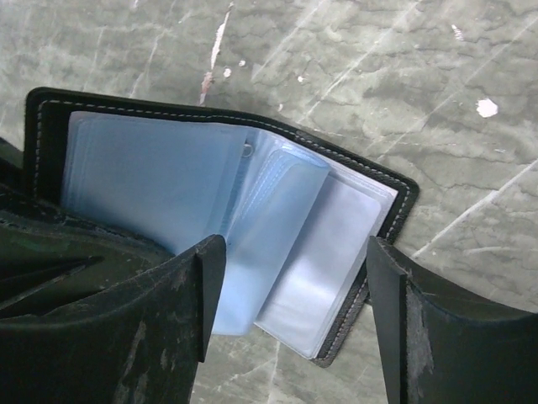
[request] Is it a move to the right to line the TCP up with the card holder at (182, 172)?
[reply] No.
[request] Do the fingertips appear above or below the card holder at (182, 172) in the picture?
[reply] In the picture, the fingertips are below the card holder at (182, 172).
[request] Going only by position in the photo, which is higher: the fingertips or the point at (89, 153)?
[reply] The point at (89, 153) is higher in the photo.
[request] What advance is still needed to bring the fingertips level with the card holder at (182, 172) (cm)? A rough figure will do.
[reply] In the gripper's forward direction, the gap from the tips to the card holder at (182, 172) measures 2 cm.
